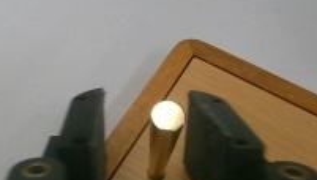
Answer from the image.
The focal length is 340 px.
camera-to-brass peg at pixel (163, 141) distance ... 0.083 m.
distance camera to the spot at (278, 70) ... 0.173 m.
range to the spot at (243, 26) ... 0.187 m.
